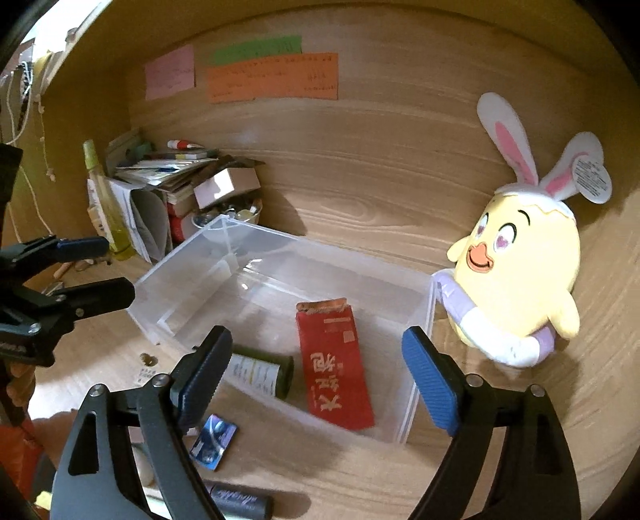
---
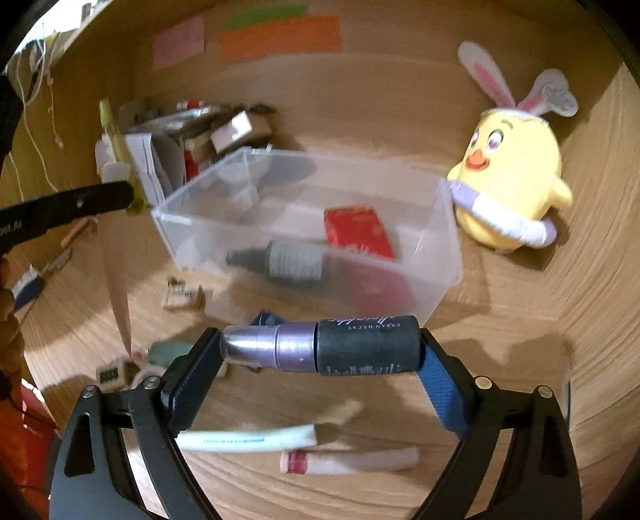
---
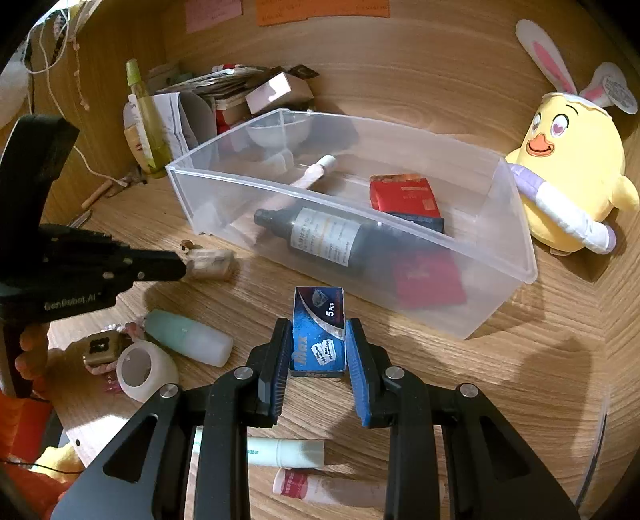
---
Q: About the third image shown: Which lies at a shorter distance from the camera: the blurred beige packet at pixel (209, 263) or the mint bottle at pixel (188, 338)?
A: the mint bottle
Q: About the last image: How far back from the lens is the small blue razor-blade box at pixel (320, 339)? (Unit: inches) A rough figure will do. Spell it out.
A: five inches
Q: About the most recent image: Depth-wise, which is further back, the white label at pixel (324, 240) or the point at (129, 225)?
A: the point at (129, 225)
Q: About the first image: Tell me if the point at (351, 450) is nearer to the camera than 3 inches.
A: no
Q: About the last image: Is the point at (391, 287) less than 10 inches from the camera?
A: yes
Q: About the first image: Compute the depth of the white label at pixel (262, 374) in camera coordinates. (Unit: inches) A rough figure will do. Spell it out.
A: seven inches
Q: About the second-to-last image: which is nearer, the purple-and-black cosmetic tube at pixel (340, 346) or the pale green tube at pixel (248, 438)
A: the purple-and-black cosmetic tube
